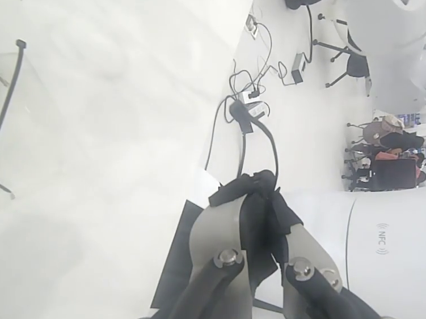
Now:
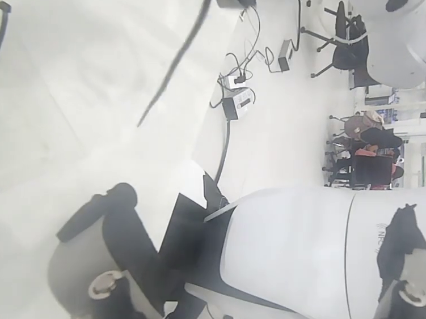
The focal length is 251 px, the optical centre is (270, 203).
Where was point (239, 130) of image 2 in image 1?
[255, 142]
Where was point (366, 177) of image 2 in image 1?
[388, 182]
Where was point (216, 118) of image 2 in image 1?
[231, 132]
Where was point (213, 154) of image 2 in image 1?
[230, 166]
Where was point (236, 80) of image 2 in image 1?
[250, 95]
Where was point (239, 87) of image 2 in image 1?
[253, 101]
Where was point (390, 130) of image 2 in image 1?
[413, 134]
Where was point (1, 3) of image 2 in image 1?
[18, 41]
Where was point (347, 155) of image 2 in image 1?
[367, 162]
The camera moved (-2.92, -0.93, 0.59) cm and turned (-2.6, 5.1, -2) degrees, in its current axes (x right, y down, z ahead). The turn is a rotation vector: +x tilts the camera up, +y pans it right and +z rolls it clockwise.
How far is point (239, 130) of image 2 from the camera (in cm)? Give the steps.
Match in image 1: (255, 142)
Lens distortion: small
With the camera's turn undone = (255, 142) rotated by (2.6, -5.1, 2) degrees = (234, 128)
Shift in x = 234 - 239 = -5 px, too small to triangulate
Depth ≈ 168.6 cm
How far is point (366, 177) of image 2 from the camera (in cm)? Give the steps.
Match in image 1: (388, 182)
Lens distortion: small
With the camera's turn undone = (388, 182) rotated by (2.6, -5.1, 2) degrees = (363, 175)
Shift in x = 363 - 366 = -3 px, too small to triangulate
Depth ≈ 335.5 cm
